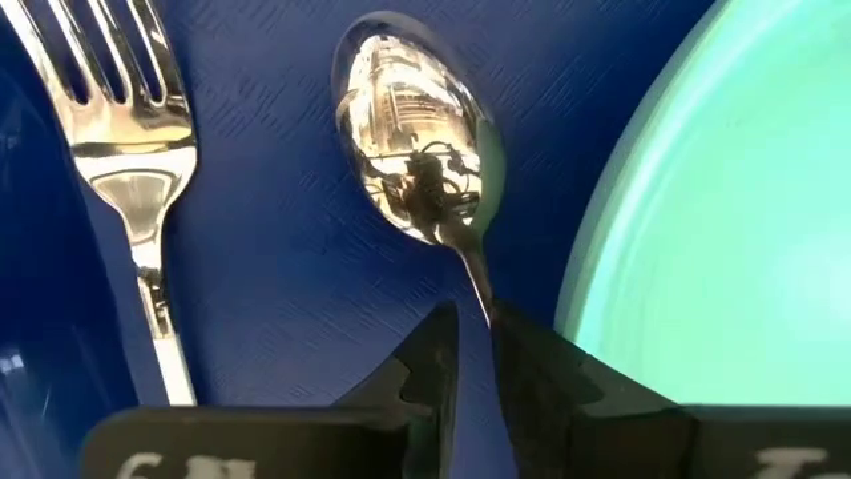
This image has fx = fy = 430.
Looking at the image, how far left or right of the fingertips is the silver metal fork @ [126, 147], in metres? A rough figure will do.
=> 0.08 metres left
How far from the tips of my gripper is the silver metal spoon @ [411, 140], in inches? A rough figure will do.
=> 2 inches
